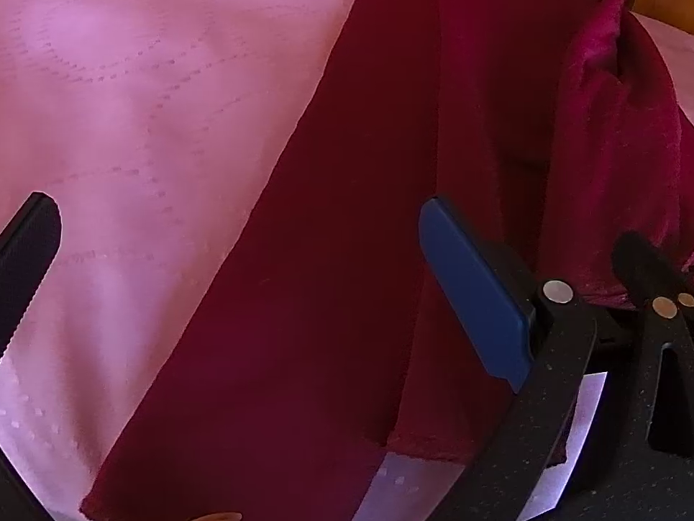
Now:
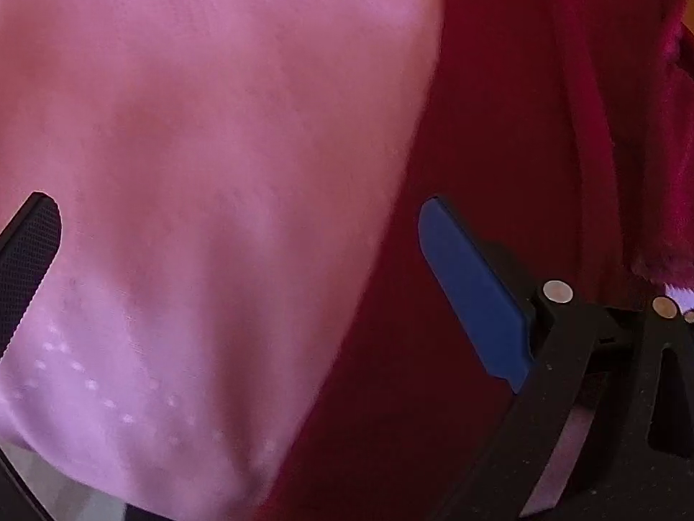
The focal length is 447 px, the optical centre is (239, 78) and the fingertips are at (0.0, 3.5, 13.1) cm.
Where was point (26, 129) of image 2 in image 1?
out of view
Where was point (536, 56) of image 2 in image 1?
[422, 88]
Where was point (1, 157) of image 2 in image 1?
out of view
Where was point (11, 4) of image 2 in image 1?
out of view
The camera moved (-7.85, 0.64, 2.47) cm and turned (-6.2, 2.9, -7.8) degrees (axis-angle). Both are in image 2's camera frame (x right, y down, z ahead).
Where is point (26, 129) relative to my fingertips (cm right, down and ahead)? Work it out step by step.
In image 1: out of view, so can't triangulate
Depth by eye: about 15.8 cm
Right of the camera: about -8.3 cm
Down from the camera: about 2.0 cm
Offset = (right, down, depth) - fingertips = (-8.3, 2.0, 15.8) - (0.0, 3.5, 13.1) = (-8.3, -1.5, 2.7) cm
Between the fingers? no
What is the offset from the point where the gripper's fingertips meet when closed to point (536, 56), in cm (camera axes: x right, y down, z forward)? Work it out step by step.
In image 1: (422, 88)
Lens distortion: too large to triangulate
Depth by eye: about 21.9 cm
Right of the camera: about 17.4 cm
Down from the camera: about -1.3 cm
Offset = (right, down, depth) - fingertips = (17.4, -1.3, 21.9) - (0.0, 3.5, 13.1) = (17.4, -4.8, 8.8) cm
Between the fingers? no
